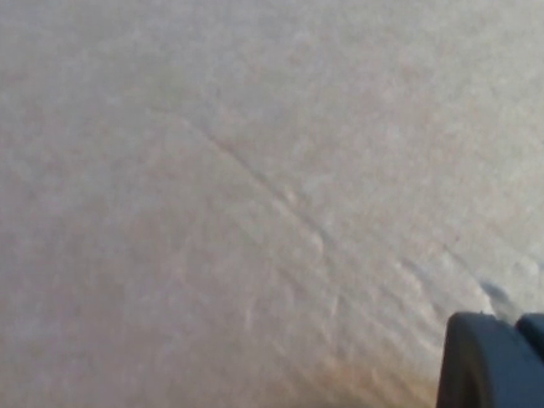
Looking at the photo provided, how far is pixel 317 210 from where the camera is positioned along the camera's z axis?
137 mm

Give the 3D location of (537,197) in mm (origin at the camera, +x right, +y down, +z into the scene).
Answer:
(51, -1, 150)

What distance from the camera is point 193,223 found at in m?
0.130

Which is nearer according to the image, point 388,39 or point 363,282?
point 363,282

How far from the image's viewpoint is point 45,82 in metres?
0.141

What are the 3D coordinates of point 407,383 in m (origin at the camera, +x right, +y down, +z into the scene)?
(0.022, 0.029, 0.123)

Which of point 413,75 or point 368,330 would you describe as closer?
point 368,330

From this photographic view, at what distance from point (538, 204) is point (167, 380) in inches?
3.16

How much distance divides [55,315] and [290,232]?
4.3 centimetres

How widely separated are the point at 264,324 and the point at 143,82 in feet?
0.178

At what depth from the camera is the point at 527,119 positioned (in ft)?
0.530

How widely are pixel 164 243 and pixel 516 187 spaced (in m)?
0.070

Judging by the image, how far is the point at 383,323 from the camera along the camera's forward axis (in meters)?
0.128

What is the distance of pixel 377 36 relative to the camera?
166 mm

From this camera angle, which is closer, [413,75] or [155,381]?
[155,381]

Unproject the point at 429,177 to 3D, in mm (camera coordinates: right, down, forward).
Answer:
(30, -5, 147)

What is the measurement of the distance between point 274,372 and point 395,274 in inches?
1.16

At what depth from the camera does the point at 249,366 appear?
118 mm

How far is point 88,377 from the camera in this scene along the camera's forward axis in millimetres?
112

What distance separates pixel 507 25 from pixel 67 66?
0.326 feet

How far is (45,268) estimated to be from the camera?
12.1cm
